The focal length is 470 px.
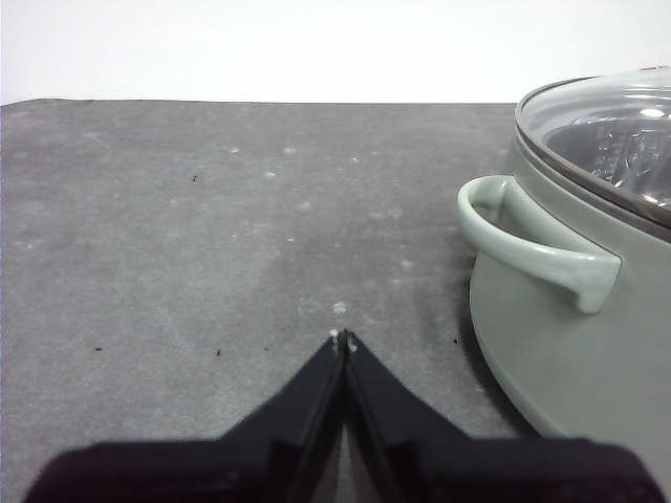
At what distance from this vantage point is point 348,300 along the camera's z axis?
33.6 cm

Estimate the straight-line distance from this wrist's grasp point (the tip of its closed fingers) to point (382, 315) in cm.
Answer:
19.2

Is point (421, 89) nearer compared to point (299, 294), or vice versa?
point (299, 294)

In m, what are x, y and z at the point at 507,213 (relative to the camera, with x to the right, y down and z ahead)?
(0.074, -0.018, 0.216)

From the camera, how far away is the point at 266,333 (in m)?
0.307

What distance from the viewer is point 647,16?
2.278 feet

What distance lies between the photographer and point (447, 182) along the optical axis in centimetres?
49.7

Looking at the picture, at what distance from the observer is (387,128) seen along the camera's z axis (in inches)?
25.08

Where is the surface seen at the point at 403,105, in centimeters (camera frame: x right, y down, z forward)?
(9.1, -22.4, 72.4)

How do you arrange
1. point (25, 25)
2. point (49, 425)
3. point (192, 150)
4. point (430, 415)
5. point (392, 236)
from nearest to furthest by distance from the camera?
1. point (430, 415)
2. point (49, 425)
3. point (392, 236)
4. point (192, 150)
5. point (25, 25)

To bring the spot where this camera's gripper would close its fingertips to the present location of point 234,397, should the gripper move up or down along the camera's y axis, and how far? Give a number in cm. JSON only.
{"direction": "down", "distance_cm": 5.4}

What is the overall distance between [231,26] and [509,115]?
41.4 centimetres

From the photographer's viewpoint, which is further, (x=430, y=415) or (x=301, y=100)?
(x=301, y=100)

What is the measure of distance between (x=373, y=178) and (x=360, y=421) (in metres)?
0.426

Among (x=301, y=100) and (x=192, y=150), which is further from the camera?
(x=301, y=100)

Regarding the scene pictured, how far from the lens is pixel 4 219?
0.422 metres

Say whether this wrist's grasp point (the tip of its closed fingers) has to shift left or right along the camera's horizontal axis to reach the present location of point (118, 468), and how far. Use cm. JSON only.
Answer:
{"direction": "left", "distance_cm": 2.5}

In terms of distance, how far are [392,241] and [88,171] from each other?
0.340 metres

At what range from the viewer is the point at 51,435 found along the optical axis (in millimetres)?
243

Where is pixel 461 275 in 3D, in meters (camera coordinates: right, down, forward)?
(0.090, 0.017, 0.362)

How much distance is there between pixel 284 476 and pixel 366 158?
1.662ft

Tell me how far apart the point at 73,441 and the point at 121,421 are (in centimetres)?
2.3

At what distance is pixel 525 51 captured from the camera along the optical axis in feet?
2.326

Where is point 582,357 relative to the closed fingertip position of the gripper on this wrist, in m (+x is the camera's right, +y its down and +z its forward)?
(0.094, 0.015, 0.055)

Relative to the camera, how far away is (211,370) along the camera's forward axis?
280 millimetres

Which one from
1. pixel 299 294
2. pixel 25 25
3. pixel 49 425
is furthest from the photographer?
pixel 25 25

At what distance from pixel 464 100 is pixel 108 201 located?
1.758 ft
